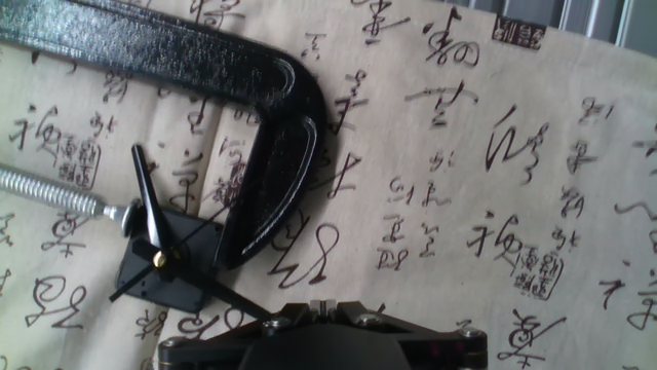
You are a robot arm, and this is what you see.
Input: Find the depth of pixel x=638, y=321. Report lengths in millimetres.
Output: Depth: 288 mm.
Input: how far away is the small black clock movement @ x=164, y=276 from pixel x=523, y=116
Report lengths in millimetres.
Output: The distance is about 241 mm.
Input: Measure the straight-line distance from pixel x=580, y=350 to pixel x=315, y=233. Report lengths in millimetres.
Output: Straight line: 178 mm.
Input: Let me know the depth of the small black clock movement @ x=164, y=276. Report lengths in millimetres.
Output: Roughly 267 mm.
